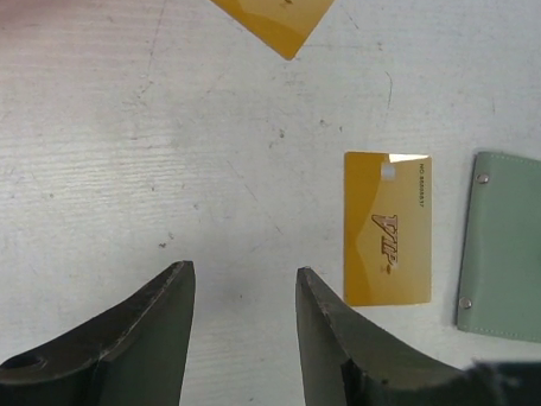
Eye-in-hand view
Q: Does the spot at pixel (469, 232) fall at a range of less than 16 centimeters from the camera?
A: no
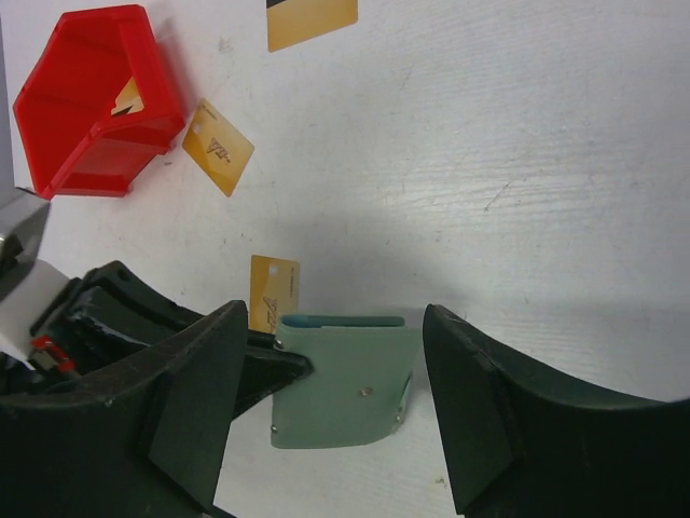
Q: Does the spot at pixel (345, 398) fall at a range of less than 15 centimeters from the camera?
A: no
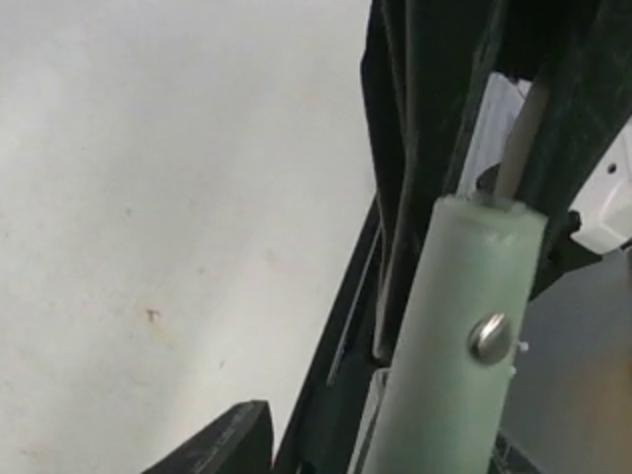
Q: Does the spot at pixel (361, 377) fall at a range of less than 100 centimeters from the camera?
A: yes
